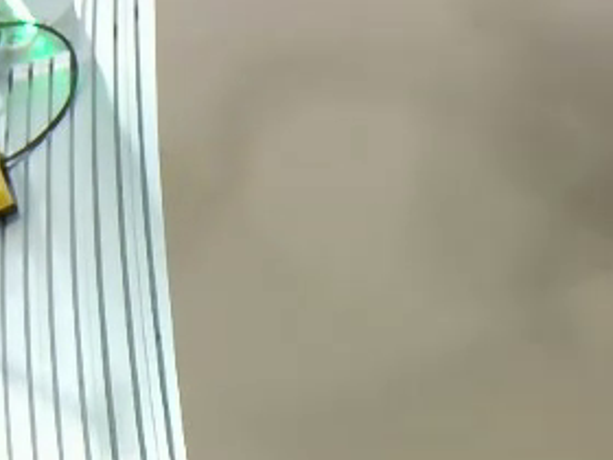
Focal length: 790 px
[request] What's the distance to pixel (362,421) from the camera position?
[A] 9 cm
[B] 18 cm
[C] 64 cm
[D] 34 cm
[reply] C
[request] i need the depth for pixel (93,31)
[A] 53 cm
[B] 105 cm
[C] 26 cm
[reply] B
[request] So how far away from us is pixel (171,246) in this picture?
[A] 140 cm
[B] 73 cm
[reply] B
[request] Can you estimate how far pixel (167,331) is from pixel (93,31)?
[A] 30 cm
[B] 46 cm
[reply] B
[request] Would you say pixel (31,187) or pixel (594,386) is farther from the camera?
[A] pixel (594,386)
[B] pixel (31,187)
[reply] B
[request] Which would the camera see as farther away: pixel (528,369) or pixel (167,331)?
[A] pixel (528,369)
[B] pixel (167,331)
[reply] B
